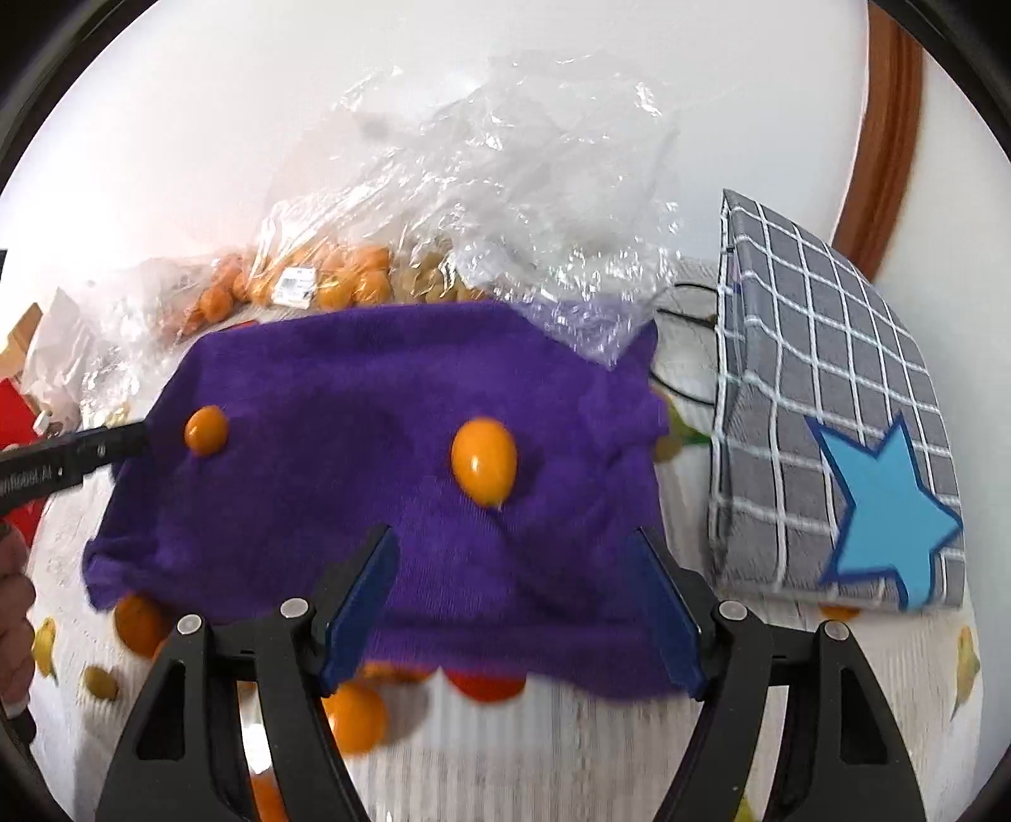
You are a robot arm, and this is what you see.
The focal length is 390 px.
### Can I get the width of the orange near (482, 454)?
About 3.2 cm, judging by the image.

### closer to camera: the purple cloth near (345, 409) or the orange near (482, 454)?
The orange is in front.

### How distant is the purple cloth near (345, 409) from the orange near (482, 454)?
~10.8 cm

